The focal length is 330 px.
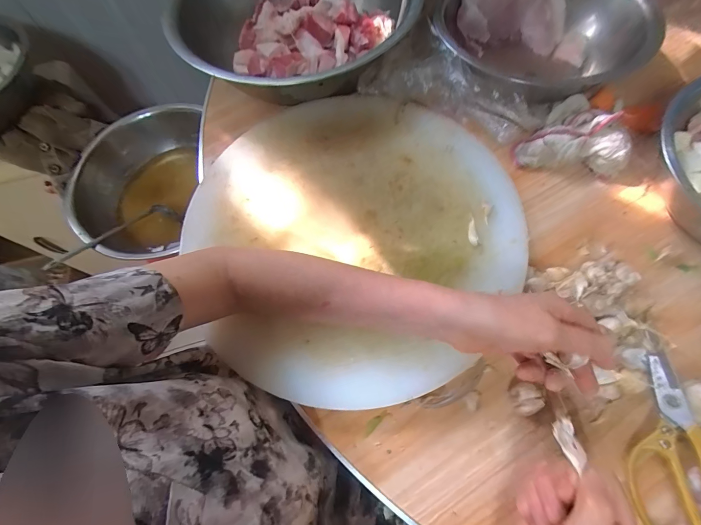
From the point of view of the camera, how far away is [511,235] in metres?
0.38

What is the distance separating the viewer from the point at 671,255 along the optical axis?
39.7 centimetres

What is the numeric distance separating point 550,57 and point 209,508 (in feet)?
2.27

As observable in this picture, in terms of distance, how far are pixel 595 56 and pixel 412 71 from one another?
0.27 m

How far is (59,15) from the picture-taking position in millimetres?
791

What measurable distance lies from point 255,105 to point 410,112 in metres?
0.25

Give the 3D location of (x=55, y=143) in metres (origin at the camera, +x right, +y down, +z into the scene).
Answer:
(-0.577, -0.232, 0.646)

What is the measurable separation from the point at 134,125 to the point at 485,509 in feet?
2.98

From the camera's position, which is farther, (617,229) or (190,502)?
(617,229)

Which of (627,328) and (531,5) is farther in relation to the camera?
(531,5)

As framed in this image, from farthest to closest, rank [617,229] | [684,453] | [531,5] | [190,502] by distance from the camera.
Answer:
1. [531,5]
2. [617,229]
3. [684,453]
4. [190,502]

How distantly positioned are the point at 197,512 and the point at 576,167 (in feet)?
1.80

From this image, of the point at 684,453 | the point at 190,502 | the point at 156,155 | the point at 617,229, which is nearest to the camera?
the point at 190,502

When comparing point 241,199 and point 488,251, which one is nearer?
point 488,251

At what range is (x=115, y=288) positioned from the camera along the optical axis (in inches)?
9.82

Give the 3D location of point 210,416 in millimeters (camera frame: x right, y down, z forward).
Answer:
(-112, 123, 263)

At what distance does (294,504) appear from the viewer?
0.27 m

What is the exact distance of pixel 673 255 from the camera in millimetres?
396

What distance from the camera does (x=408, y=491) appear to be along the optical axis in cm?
33.1

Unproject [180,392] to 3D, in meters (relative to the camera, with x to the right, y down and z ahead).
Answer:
(-0.130, 0.099, 0.252)

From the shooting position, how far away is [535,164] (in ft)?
1.47

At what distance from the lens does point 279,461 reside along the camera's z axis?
29.1 centimetres

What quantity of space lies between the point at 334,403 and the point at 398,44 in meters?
0.46
